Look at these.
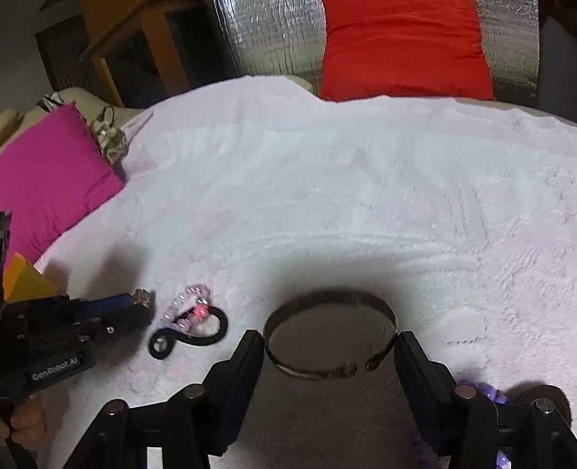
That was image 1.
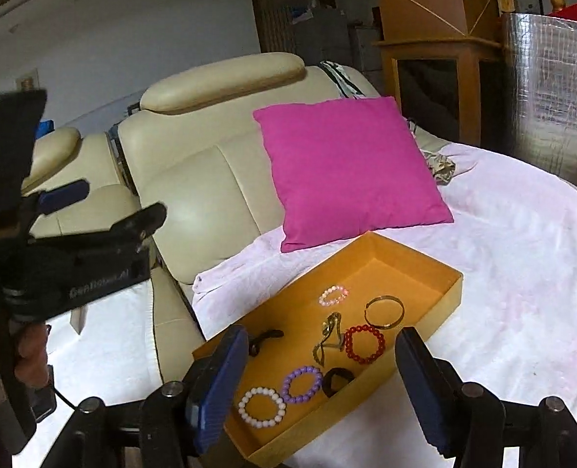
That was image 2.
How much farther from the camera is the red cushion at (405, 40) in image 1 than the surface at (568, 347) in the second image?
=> 239 millimeters
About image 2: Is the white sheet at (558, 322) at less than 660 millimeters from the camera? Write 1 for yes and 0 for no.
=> 1
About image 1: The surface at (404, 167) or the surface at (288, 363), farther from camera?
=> the surface at (404, 167)
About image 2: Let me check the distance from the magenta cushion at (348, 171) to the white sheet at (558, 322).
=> 500 millimeters
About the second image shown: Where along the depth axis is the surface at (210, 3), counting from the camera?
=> 3311 millimeters
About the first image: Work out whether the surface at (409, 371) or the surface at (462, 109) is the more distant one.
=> the surface at (462, 109)
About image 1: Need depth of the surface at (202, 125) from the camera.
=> 503 millimeters
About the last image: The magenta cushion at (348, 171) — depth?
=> 622 millimeters
